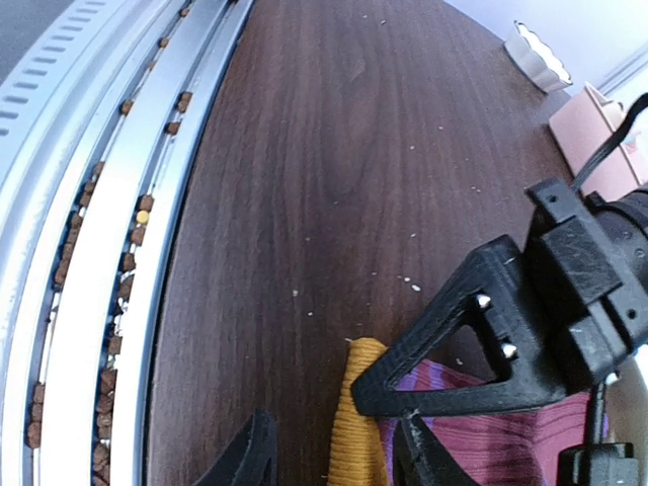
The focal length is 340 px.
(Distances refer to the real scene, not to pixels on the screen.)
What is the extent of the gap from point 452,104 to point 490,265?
218mm

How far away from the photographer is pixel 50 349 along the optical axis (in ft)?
0.327

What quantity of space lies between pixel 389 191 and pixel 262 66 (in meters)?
0.117

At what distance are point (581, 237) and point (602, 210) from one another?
51mm

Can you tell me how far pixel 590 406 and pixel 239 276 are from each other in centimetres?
15.7

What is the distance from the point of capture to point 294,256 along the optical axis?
162mm

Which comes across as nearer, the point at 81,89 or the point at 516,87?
the point at 81,89

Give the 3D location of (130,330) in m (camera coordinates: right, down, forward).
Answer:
(-0.079, 0.036, 0.118)

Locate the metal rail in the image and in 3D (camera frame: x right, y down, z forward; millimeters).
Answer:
[92,263], at (-99, 10, 120)

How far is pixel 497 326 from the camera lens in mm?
108

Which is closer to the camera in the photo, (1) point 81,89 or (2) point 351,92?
(1) point 81,89

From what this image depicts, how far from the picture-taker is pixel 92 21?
15.8cm

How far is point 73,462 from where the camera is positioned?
0.087 metres

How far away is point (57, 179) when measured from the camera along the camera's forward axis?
12.3 cm

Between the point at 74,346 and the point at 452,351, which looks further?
the point at 452,351

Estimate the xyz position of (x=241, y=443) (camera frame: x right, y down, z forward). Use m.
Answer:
(-0.021, 0.049, 0.071)

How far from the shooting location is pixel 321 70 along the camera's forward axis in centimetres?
22.6

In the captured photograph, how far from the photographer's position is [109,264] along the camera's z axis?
0.124 metres
